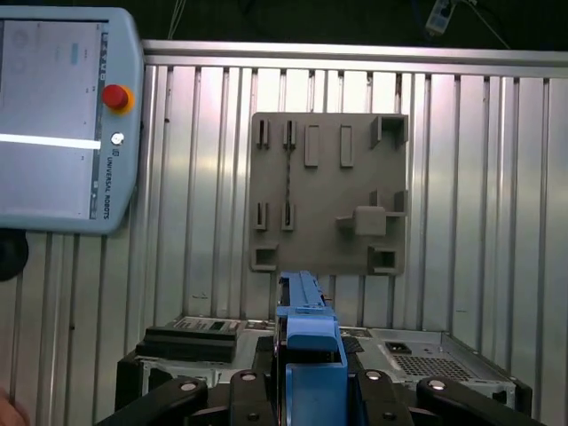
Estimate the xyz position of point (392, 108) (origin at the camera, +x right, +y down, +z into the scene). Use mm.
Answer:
(151, -150, 481)

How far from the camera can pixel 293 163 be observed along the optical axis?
47.4 centimetres

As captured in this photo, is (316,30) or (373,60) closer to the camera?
(373,60)

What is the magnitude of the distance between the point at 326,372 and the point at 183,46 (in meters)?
0.497

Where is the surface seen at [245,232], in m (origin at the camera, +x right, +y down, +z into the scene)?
(-0.051, 0.020, 0.486)

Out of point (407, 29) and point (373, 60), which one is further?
point (407, 29)

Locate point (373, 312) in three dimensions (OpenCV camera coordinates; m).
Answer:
(0.122, 0.127, 0.471)

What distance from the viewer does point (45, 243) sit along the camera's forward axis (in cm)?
49.2

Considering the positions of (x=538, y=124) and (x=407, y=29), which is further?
(x=407, y=29)

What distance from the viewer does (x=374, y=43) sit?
4.328 feet

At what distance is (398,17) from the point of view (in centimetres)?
131.6

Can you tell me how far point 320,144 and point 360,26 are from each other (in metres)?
1.086

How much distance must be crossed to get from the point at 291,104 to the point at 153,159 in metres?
0.207

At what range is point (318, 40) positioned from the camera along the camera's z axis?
1330 millimetres

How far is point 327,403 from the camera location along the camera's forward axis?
0.122m

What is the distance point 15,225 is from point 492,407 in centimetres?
55.4

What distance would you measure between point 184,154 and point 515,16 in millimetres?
1471

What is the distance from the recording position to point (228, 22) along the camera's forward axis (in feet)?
4.435

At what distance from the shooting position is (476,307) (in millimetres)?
467

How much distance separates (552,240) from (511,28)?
1.233 meters

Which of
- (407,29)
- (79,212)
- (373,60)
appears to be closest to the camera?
(79,212)

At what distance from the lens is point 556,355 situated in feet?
1.511

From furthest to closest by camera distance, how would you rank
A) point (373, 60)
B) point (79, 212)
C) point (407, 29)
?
point (407, 29) > point (373, 60) > point (79, 212)
